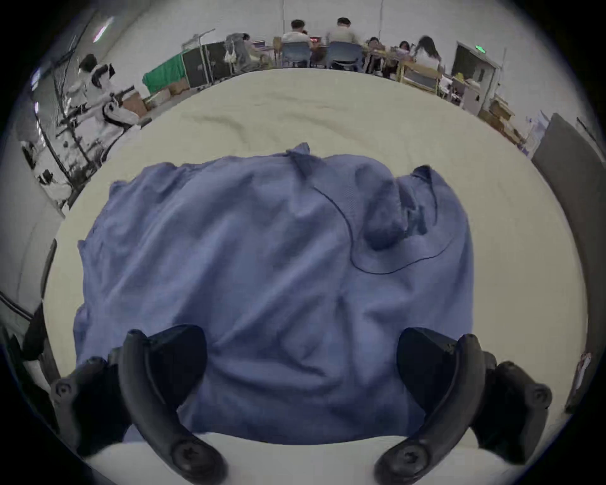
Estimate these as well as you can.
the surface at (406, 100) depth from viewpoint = 13.7in
